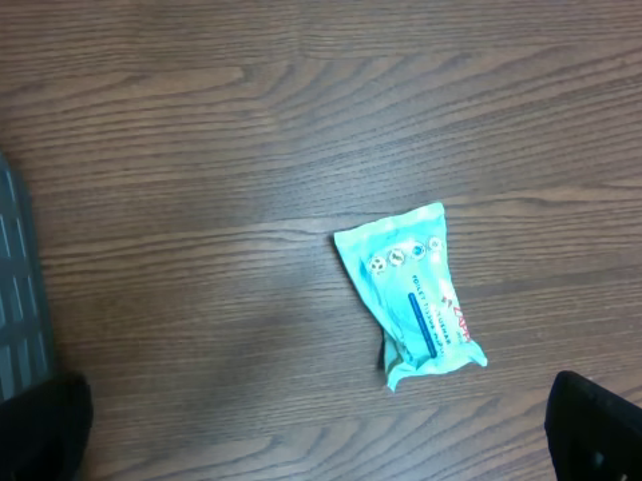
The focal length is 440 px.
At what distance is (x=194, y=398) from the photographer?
322 millimetres

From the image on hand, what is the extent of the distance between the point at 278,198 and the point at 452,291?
0.488 feet

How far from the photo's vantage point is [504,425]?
0.355 m

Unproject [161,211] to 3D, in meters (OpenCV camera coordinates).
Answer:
(-0.120, -0.021, 0.322)

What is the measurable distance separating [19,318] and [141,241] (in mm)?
93

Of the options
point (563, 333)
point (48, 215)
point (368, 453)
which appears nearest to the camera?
point (48, 215)

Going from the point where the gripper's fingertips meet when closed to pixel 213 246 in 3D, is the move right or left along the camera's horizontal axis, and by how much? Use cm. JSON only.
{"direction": "left", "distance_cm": 7.9}

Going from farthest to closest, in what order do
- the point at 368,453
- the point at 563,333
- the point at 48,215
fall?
the point at 563,333 > the point at 368,453 > the point at 48,215

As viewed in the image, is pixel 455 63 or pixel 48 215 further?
pixel 455 63

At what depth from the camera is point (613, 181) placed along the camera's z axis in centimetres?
37.3

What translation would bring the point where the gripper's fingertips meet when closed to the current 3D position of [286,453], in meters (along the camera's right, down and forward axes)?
(-0.024, 0.130, 0.236)

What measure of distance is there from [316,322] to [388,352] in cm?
5.9

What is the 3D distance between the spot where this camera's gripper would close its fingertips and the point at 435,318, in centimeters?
24.2

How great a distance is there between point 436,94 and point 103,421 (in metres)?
0.360

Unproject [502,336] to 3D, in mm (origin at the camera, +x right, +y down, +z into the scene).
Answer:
(148, 78, 357)

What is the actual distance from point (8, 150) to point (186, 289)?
16.3 centimetres

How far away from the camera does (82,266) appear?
1.030ft

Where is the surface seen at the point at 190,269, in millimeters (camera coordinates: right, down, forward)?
(-98, 22, 324)

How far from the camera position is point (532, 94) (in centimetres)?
36.6

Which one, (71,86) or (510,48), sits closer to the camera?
(71,86)

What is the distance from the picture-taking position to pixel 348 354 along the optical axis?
33.9 centimetres

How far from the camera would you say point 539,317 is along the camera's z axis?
36.2 centimetres

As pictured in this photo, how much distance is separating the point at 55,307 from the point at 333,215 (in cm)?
21.7

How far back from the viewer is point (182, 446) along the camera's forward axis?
1.051 ft

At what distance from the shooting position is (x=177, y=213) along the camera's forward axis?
12.75 inches

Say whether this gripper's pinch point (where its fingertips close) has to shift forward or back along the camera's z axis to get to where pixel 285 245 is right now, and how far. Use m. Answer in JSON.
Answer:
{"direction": "forward", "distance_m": 0.239}

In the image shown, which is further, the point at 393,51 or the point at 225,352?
the point at 393,51
